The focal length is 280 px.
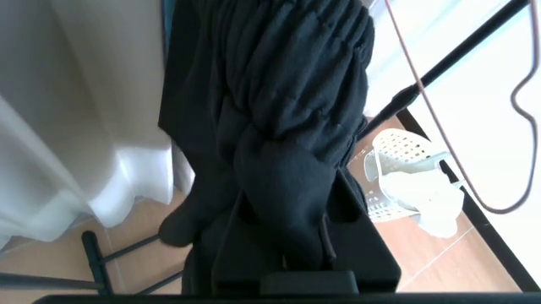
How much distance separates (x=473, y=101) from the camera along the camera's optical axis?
1301mm

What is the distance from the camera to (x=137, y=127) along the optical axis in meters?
0.633

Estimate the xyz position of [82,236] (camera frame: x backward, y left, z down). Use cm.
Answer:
(-100.7, 68.7, 31.0)

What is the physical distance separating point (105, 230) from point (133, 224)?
98 mm

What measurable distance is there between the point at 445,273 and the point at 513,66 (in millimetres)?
974

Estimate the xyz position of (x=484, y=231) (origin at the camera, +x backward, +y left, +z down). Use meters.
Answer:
(-1.459, -1.152, 0.422)

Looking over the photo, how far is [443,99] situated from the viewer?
141.9 cm

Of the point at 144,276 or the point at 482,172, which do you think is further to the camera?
the point at 482,172

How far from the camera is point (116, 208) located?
95.6 centimetres

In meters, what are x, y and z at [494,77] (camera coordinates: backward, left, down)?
(-1.198, -0.991, -0.332)

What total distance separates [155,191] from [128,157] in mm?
295

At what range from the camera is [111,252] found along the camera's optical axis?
3.337 ft

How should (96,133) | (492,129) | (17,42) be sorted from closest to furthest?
(17,42), (96,133), (492,129)

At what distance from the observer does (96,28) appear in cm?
39.2

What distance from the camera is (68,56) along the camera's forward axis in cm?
41.7

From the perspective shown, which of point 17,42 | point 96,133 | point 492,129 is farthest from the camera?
point 492,129

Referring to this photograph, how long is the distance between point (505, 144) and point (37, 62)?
1.637 m

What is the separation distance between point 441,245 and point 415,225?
6.36 inches

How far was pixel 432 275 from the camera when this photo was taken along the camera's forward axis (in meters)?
1.294

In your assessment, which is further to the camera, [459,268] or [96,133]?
[459,268]

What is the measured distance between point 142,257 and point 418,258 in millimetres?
1237

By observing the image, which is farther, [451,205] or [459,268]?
[459,268]

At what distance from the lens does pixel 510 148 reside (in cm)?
122.1
